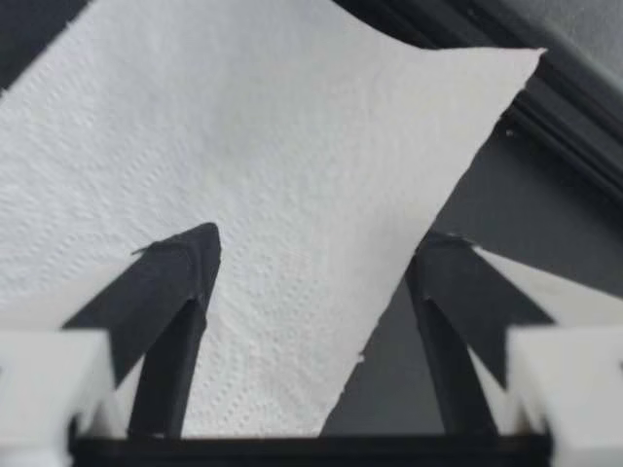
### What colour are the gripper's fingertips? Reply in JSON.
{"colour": "black"}

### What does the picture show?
A textured white paper towel lies on a dark surface between the two black fingers of a gripper.

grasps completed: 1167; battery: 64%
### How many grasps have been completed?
1167 grasps have been completed.

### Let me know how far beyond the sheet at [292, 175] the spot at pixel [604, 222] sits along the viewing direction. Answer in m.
approximately 0.037 m

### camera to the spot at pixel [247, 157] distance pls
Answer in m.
approximately 0.209 m

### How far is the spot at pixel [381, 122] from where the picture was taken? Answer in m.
approximately 0.223 m

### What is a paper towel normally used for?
Wiping up spills

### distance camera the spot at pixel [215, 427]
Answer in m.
approximately 0.199 m

